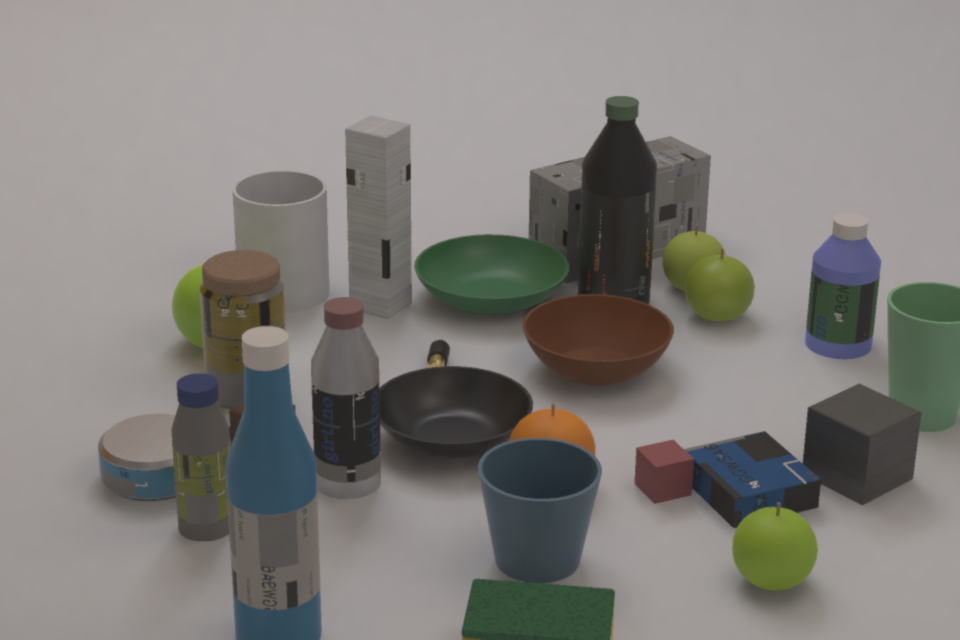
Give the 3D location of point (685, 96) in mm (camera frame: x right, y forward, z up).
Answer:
(250, 2347, 271)

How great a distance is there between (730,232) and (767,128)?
0.314 meters

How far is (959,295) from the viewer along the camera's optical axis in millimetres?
1612

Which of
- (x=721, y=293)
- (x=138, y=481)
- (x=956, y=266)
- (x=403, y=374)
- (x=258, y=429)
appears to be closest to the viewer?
(x=258, y=429)

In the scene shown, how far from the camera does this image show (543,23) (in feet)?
8.543

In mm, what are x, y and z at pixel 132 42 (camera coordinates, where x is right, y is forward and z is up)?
(-453, 2516, 361)

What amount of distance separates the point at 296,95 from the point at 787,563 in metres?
1.156

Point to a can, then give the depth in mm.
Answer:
[139, 458], 1489 mm

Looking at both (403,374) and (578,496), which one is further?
(403,374)

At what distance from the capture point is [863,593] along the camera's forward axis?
4.576 feet

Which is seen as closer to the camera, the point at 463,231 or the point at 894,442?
the point at 894,442

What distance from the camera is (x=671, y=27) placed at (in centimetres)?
259.3

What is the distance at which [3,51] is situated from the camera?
8.132 ft

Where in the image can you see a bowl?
(452, 410)

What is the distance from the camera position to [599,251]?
1781 millimetres

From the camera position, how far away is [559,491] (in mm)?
1441

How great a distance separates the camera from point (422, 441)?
1522 mm

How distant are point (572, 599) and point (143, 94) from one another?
3.989 feet

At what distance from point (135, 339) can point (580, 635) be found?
63.3 centimetres
